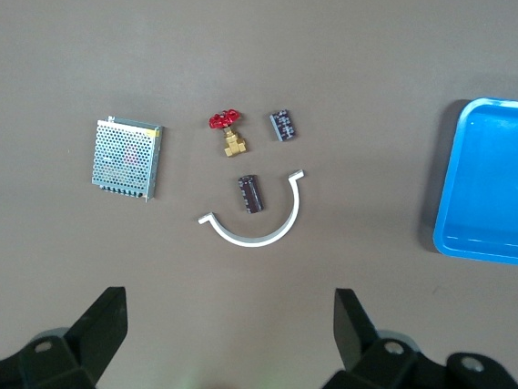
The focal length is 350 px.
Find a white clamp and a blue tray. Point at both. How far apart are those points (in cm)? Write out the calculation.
White clamp: at (250, 242), depth ~ 62.4 cm
Blue tray: at (489, 215), depth ~ 60.5 cm
Gap in the image plane ~ 41.6 cm
Depth gap = 62.4 - 60.5 = 1.9 cm
Distance = sqrt(gap in the image plane**2 + depth gap**2) = sqrt(41.6**2 + 1.9**2) = 41.6 cm
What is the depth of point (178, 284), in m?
0.665
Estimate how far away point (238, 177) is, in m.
0.622
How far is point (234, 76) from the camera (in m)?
0.592
